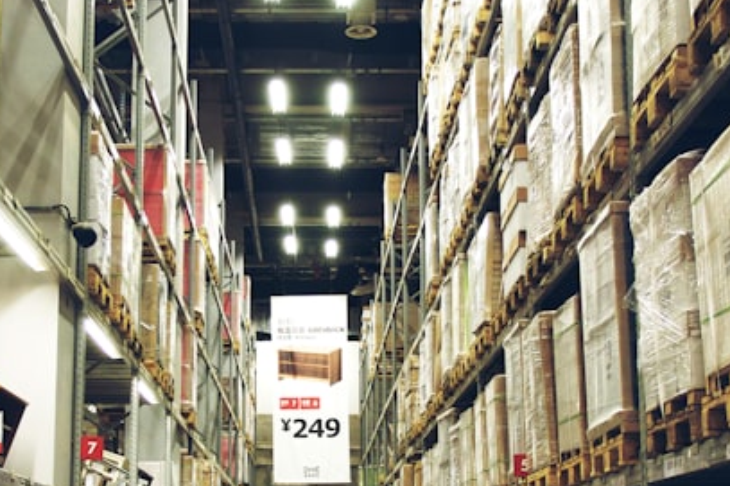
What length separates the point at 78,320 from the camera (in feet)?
25.3

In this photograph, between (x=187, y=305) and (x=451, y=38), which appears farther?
(x=187, y=305)

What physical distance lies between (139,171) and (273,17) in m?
9.29

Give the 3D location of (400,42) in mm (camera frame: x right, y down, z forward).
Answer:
(585, -3348, 20522)

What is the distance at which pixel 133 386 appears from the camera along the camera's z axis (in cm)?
1010

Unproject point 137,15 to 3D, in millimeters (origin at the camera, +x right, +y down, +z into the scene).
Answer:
(-2082, -2052, 10964)

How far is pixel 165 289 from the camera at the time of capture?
40.1 ft

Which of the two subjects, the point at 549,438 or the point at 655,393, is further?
the point at 549,438

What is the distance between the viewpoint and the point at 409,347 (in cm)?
1588

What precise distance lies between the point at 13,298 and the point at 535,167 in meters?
3.30

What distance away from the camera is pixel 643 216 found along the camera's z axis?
5080mm

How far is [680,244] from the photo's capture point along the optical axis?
4.60 meters

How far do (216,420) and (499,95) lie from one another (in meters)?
11.6

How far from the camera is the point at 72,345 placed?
25.1ft

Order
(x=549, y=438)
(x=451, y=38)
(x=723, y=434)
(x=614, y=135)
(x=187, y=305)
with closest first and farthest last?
(x=723, y=434)
(x=614, y=135)
(x=549, y=438)
(x=451, y=38)
(x=187, y=305)

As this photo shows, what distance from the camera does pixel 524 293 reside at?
7.43m

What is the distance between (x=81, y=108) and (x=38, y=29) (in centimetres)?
74

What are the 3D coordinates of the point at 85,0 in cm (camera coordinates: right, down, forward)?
(-198, -169, 848)

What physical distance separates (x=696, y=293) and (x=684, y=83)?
0.81 meters

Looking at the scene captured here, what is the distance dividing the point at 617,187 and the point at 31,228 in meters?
3.15

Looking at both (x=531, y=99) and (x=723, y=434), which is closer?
(x=723, y=434)

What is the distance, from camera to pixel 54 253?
280 inches

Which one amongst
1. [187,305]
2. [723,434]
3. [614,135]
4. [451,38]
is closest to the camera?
[723,434]
